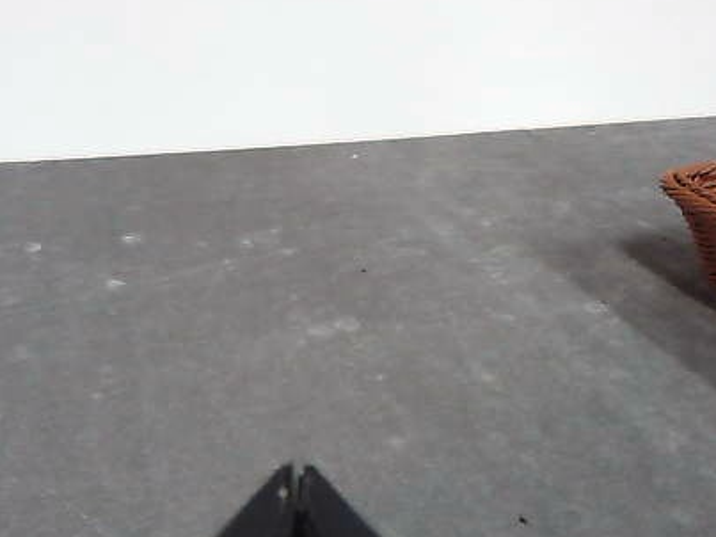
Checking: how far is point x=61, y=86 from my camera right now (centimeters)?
About 68.8 centimeters.
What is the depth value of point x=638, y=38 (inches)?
About 34.0 inches.
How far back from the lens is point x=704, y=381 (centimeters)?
About 42.5 centimeters.
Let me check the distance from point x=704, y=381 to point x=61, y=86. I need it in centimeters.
About 54.7 centimeters.
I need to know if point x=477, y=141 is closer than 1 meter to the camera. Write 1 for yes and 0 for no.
1
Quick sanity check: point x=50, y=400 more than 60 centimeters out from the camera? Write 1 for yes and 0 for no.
0
